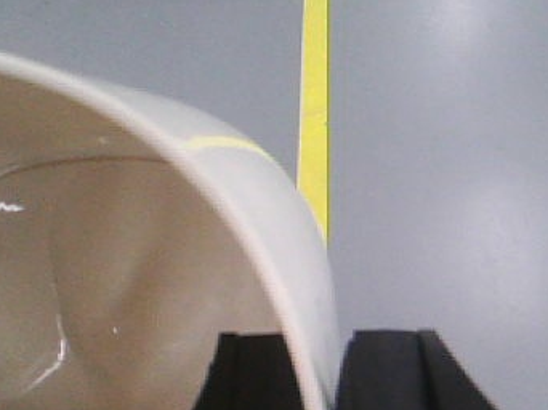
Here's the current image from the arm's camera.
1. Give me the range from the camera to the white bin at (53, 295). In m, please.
The white bin at (53, 295) sits about 0.22 m away.
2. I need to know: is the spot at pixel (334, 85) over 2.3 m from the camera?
No
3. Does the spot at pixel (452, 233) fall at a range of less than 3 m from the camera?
Yes
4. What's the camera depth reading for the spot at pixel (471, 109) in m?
Approximately 1.51 m.
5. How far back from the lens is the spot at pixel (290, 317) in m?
0.11 m, roughly.
